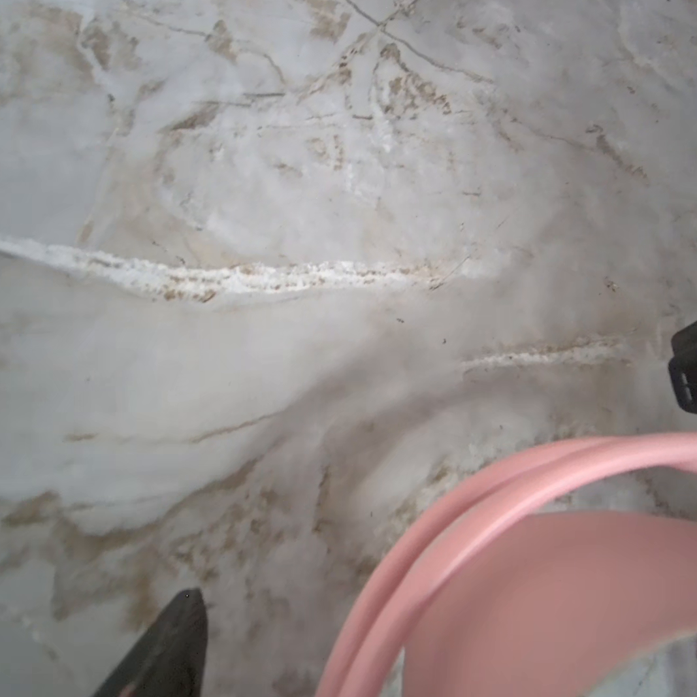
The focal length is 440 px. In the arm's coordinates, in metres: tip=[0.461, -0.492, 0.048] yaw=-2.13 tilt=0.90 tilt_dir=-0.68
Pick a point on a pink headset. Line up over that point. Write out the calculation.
Pink headset: at (504, 666)
Spot straight below the gripper: (317, 610)
Offset right in the image ≈ 0.020 m
Offset up in the image ≈ -0.003 m
Image right, in the arm's axes = (cos(yaw), sin(yaw)) = (cos(-2.13), sin(-2.13)) = (-0.531, -0.848)
Image up, in the arm's axes = (-sin(yaw), cos(yaw)) = (0.848, -0.531)
Move = offset right * image right + offset up * image up = 0.020 * (-0.531, -0.848) + (-0.003) * (0.848, -0.531) = (-0.013, -0.015) m
Target = tip + move = (0.461, -0.492) + (-0.013, -0.015) = (0.448, -0.507) m
Length of the move = sqrt((-0.013)^2 + (-0.015)^2) = 0.01985 m
Lined up to begin with (within 0.02 m)? 0.01985 < 0.02, so yes
